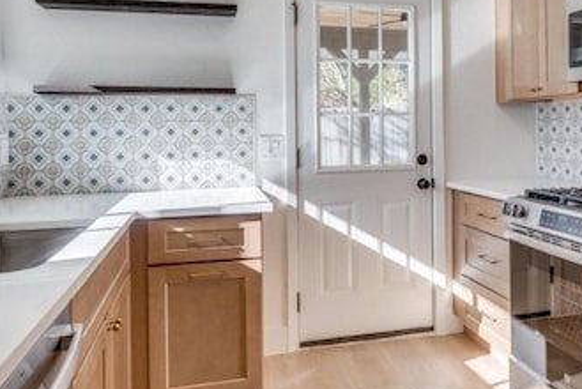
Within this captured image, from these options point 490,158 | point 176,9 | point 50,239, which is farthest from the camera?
point 490,158

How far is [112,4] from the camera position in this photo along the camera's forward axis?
8.17 feet

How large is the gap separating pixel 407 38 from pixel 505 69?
59cm

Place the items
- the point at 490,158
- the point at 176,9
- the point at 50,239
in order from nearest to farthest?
the point at 50,239 → the point at 176,9 → the point at 490,158

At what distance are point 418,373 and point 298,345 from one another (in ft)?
2.13

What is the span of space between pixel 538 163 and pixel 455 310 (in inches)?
39.5

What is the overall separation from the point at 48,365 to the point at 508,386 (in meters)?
2.04

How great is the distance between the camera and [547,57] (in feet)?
8.13

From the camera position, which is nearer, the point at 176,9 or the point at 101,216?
the point at 101,216

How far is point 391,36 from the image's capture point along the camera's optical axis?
287cm

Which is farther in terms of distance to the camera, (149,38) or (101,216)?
(149,38)

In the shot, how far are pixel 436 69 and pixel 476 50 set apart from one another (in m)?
0.29

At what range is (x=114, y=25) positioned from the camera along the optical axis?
2.63m

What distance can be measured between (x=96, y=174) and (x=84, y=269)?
1.51 metres

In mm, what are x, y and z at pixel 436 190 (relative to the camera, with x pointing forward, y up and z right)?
(2997, 29, 834)

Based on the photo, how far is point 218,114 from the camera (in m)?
2.75

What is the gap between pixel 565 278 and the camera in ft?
6.63

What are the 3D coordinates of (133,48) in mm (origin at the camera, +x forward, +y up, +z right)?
(2663, 726, -765)

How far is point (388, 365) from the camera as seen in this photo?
9.01 feet

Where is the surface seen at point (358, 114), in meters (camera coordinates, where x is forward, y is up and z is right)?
(2.89, 0.45, 0.38)

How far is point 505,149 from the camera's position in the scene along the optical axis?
3050mm

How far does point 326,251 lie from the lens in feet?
9.57

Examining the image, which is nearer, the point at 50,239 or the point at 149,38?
the point at 50,239
